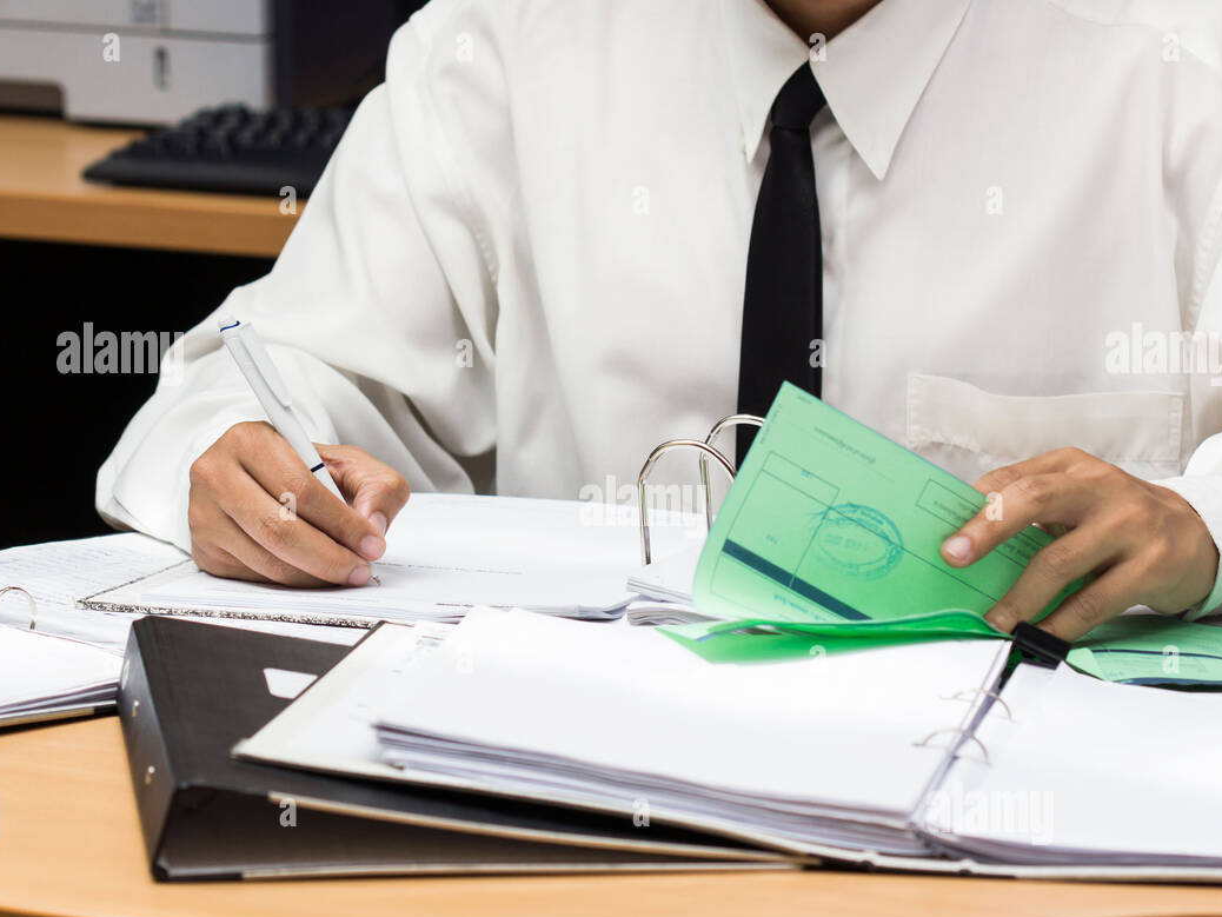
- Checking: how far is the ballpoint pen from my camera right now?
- Approximately 4.4 feet.
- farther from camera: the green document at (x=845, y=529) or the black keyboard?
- The black keyboard.
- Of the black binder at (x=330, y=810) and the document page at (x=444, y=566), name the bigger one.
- The document page.
